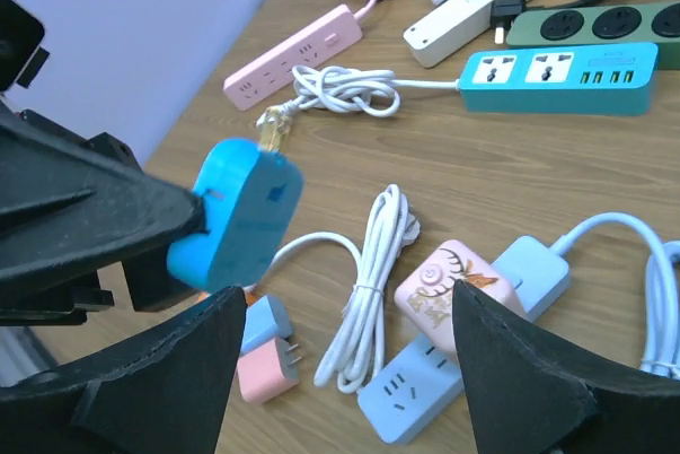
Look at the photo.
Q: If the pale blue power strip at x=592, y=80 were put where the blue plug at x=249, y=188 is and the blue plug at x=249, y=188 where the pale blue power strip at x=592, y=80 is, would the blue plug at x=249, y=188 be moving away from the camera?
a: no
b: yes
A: b: yes
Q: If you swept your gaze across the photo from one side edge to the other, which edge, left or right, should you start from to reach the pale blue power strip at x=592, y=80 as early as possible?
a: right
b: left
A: a: right
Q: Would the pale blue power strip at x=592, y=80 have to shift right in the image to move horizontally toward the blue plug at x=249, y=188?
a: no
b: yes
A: a: no
